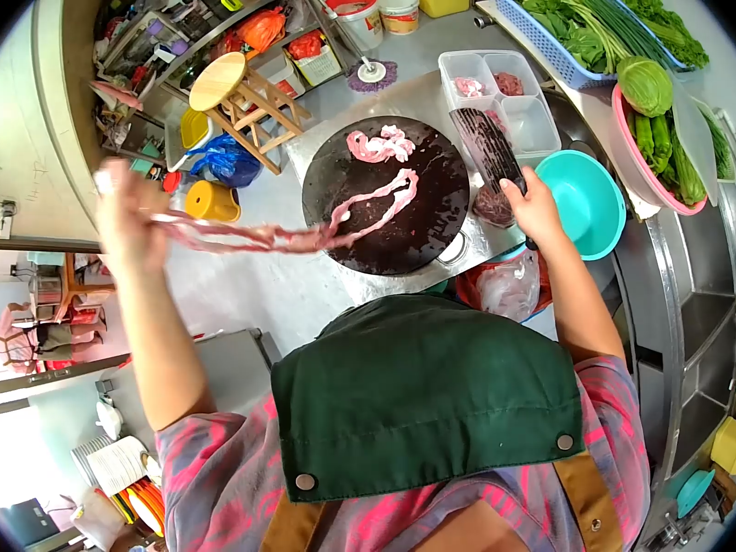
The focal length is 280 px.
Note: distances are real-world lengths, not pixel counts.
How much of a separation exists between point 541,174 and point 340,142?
431 mm

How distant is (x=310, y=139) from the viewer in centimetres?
62.7

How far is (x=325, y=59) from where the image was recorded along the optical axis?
1.143 m

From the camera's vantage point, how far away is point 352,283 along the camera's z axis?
1.417 m

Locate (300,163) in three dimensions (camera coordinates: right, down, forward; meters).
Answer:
(-0.165, -0.278, 0.645)

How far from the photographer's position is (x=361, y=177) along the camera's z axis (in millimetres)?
566

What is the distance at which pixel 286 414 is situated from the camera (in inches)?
7.42

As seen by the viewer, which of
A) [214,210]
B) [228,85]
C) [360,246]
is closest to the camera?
[360,246]

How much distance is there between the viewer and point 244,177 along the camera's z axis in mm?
1407

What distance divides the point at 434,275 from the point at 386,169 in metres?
0.240

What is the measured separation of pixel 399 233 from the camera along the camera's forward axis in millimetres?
550

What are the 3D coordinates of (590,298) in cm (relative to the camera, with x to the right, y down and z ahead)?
(28.5, 2.8, 27.9)

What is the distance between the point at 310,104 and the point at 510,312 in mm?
1490

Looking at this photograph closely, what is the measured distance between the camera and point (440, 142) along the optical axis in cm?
53.2

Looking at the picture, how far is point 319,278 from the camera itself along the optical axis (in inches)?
56.55

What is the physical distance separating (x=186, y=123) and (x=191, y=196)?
64.6cm

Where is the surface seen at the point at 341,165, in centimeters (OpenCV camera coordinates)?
(-5.8, -23.8, 57.7)

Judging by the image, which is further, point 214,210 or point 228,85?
point 214,210

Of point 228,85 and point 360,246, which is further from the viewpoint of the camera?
point 228,85

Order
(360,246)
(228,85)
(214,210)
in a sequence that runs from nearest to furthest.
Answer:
1. (360,246)
2. (228,85)
3. (214,210)

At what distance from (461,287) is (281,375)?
744 millimetres

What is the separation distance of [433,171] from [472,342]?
42.1cm
